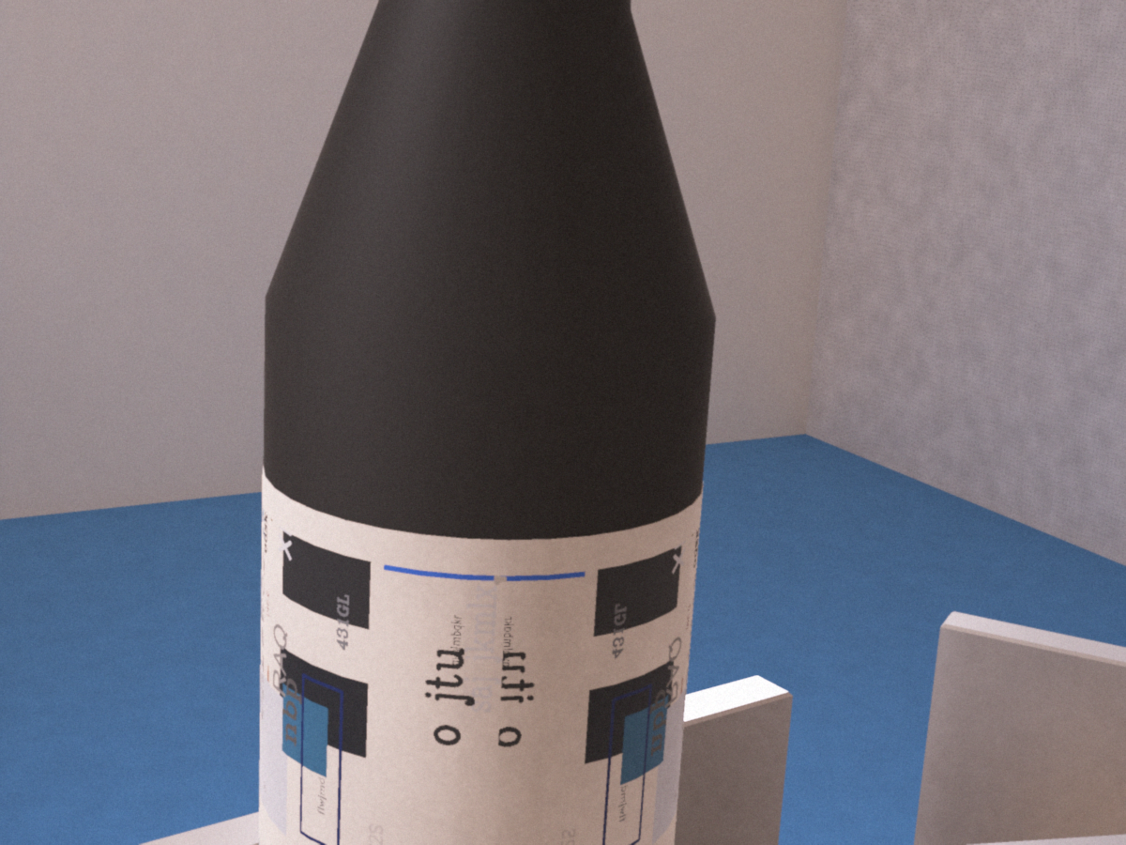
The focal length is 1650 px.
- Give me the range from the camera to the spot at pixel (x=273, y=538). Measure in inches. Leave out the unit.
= 8.5
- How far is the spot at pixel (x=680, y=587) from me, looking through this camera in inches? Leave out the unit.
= 8.6
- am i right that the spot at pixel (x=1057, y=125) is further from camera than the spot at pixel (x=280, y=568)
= Yes
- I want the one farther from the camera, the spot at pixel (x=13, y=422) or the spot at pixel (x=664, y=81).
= spot at pixel (x=664, y=81)
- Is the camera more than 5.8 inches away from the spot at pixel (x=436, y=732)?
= Yes
